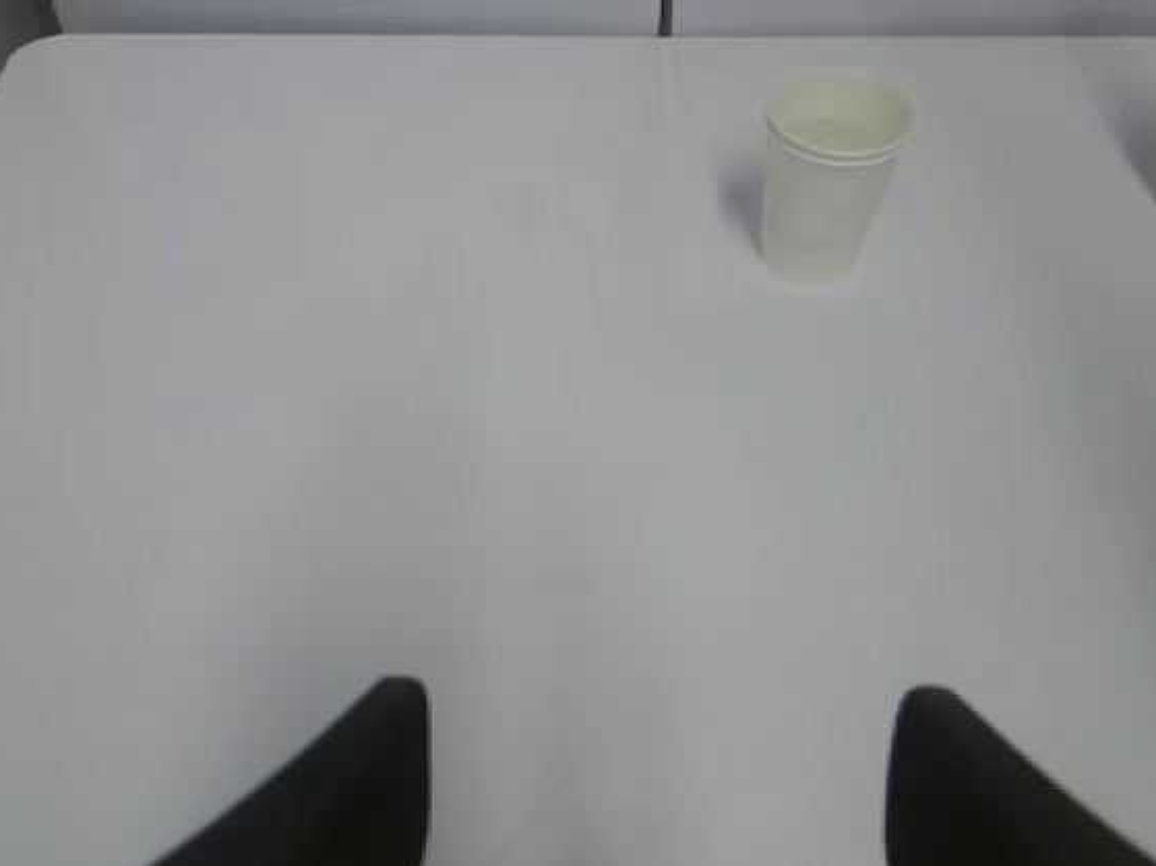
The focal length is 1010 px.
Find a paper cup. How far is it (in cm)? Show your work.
Pixel: (838, 122)
Endpoints: (775, 268), (860, 71)
Size in the image = √((860 − 775)² + (268 − 71)²) = 215 px
True size ≈ 10.2 cm
Depth = focal length × true size / size in the image = 1010 × 10.2 / 215 = 47.9 cm
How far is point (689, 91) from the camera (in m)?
0.64
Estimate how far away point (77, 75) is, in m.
0.61
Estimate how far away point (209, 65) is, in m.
0.63
